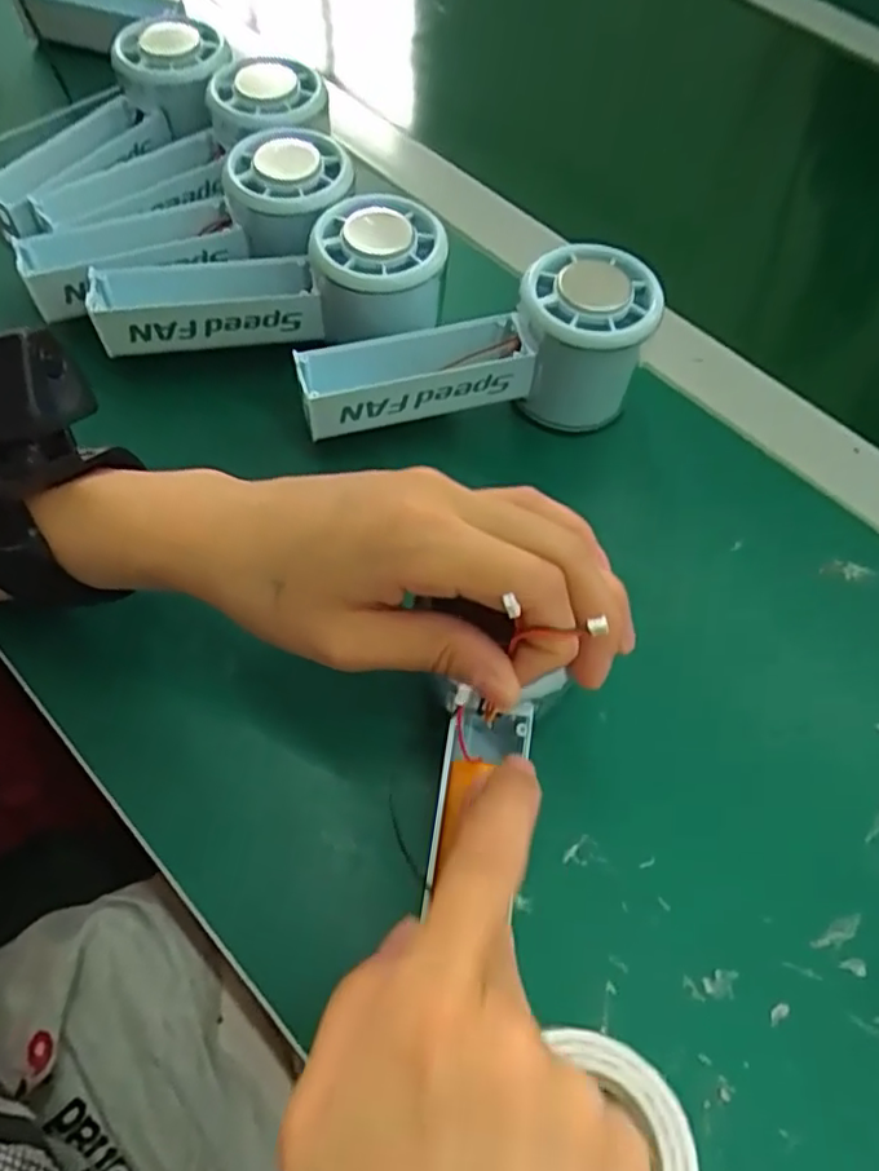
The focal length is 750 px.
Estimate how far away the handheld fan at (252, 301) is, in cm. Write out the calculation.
Edge pixels: (86, 310), (449, 254)
Real span ≈ 15.9 cm
Apparent span = sqrt((449 - 86)^2 + (310 - 254)^2) = 367 px
Depth = focal length * real span / apparent span = 750 * 15.9 / 367 = 32.5 cm
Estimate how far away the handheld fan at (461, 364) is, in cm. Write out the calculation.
Edge pixels: (314, 441), (665, 301)
Real span ≈ 16.1 cm
Apparent span = sqrt((665 - 314)^2 + (441 - 301)^2) = 378 px
Depth = focal length * real span / apparent span = 750 * 16.1 / 378 = 31.9 cm
